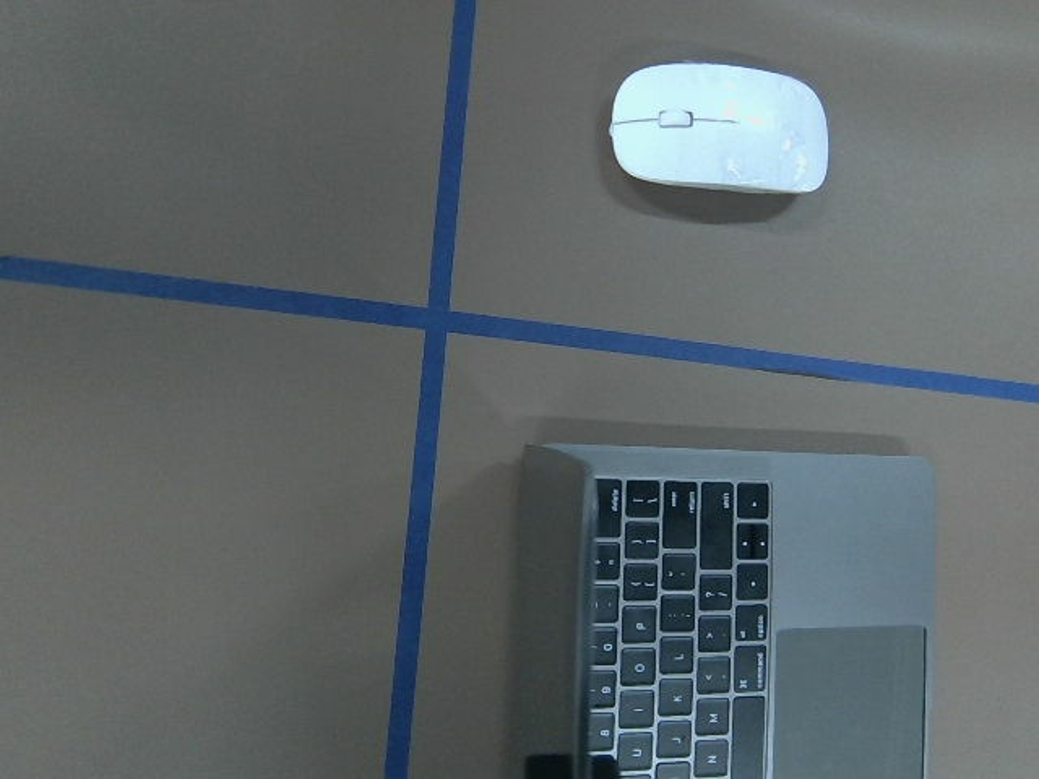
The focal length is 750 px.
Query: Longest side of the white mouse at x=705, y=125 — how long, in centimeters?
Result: Probably 10.6 cm.
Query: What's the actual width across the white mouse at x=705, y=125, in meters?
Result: Maybe 0.059 m.
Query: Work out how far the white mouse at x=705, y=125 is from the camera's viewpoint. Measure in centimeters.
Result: The white mouse at x=705, y=125 sits about 34.9 cm away.
